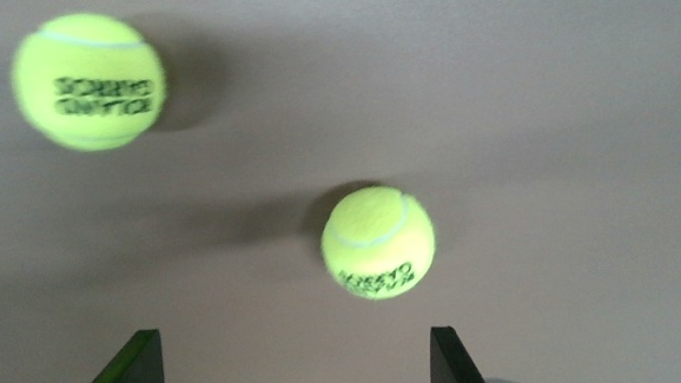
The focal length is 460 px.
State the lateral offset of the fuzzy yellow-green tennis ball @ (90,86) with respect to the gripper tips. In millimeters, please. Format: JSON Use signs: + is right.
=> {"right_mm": -97}
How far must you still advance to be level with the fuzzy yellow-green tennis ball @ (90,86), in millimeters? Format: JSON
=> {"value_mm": 55}
